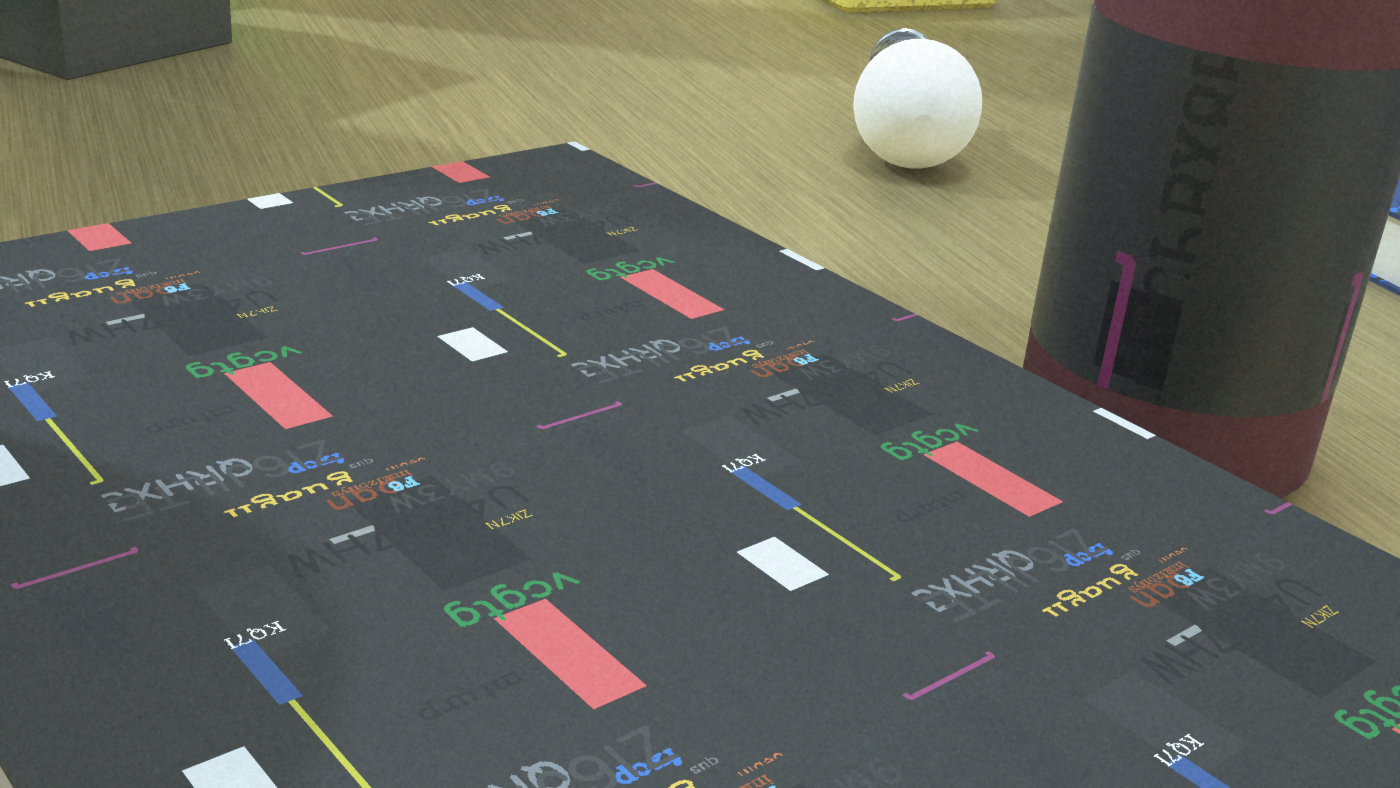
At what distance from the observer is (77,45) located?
1.182 ft

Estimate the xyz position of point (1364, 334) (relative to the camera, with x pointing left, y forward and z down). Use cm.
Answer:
(-12.3, 28.9, -1.1)

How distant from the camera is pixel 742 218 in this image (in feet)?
1.039

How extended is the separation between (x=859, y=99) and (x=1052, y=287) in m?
0.123

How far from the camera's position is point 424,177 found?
266mm

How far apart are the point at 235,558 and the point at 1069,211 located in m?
0.128

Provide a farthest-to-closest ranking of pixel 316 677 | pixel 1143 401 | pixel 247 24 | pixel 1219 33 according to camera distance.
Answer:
pixel 247 24 > pixel 1143 401 > pixel 1219 33 > pixel 316 677

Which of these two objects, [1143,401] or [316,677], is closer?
[316,677]

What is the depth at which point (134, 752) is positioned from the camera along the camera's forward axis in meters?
0.135

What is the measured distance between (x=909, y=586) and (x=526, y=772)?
5.0cm

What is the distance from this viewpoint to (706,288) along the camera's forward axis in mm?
233

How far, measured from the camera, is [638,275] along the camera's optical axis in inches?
9.28

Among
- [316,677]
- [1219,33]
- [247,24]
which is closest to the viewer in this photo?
[316,677]

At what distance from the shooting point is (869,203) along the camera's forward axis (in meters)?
0.330

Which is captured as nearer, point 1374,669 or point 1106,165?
point 1374,669

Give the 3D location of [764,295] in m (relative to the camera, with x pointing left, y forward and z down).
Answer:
(-0.010, 0.233, -0.015)

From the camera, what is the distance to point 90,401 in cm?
18.8

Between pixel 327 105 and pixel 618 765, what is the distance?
0.839ft

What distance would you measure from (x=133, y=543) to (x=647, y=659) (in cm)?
5.6

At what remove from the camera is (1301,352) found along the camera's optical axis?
218 mm

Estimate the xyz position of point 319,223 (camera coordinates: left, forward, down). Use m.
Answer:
(0.059, 0.244, -0.027)

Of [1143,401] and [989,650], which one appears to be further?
[1143,401]
